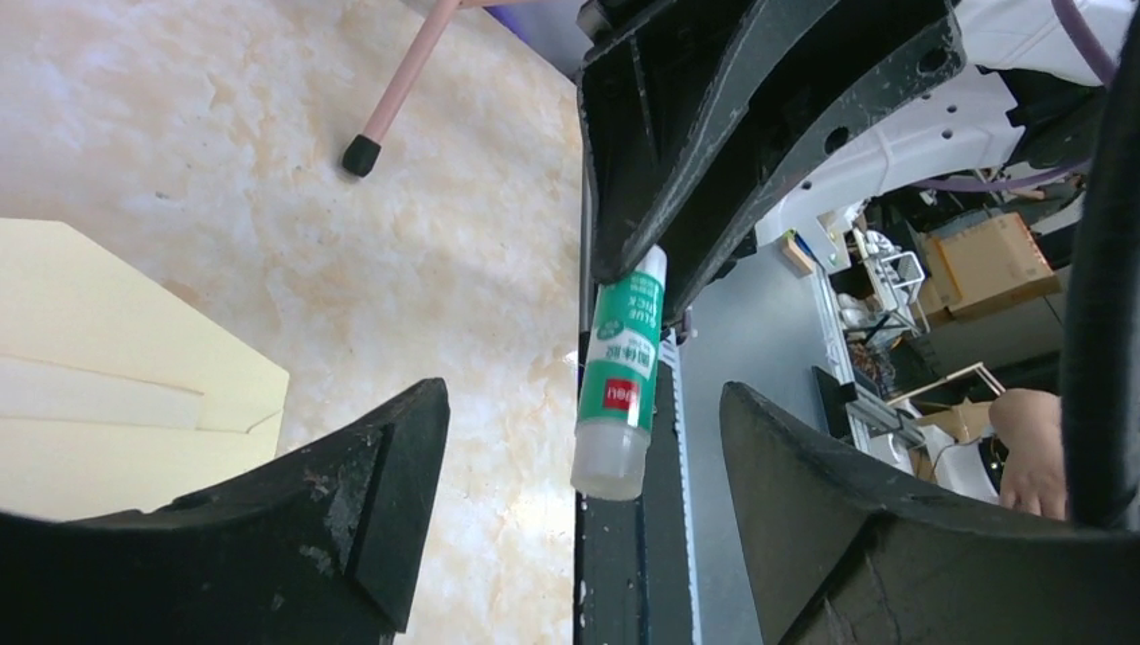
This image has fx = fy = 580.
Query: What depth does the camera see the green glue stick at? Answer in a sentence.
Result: The estimated depth of the green glue stick from the camera is 14.8 cm.
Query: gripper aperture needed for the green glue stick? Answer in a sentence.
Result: Measured across, the green glue stick comes to 1.8 cm.
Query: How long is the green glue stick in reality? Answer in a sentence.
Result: Judging from the image, the green glue stick is about 6.2 cm long.
